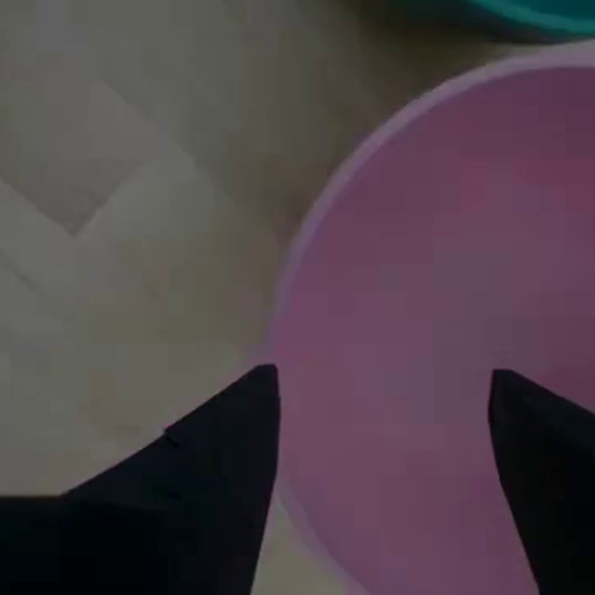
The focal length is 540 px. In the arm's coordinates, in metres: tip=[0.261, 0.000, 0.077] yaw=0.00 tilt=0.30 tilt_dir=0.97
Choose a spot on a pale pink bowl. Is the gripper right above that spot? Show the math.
Pale pink bowl: at (575, 298)
Going straight down, the gripper lands at: (322, 325)
Offset right in the image ~ 0.083 m
Offset up in the image ~ 0.011 m
Image right, in the arm's axes = (cos(yaw), sin(yaw)) = (cos(0.00), sin(0.00)) = (1.000, 0.000)
Image up, in the arm's axes = (-sin(yaw), cos(yaw)) = (0.000, 1.000)
Move = offset right * image right + offset up * image up = 0.083 * (1.000, 0.000) + 0.011 * (0.000, 1.000) = (0.083, 0.011) m
New position = tip + move = (0.261, 0.000) + (0.083, 0.011) = (0.344, 0.011) m
Distance to move = sqrt(0.083**2 + 0.011**2) = 0.084 m
Lined up (within 0.02 m)? 0.084 >= 0.02, so no
